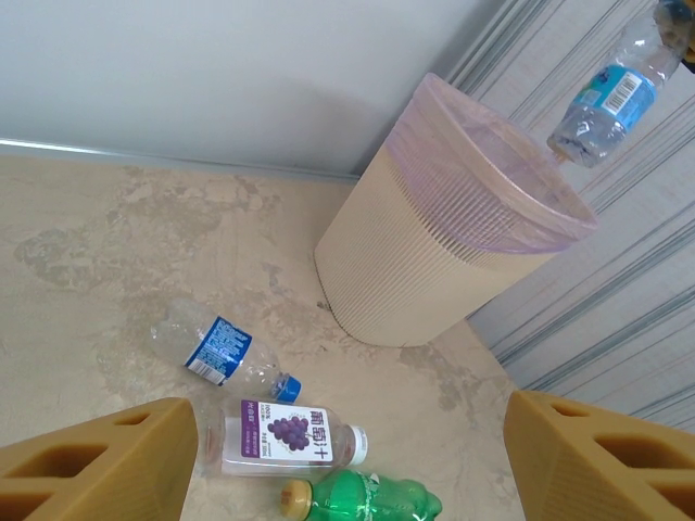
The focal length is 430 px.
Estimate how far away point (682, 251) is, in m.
0.64
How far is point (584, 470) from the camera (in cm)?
6.4
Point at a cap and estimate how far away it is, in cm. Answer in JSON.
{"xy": [295, 498], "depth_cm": 35.6}
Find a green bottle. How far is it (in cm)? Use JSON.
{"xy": [349, 496], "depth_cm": 37.1}
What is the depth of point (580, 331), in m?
0.74
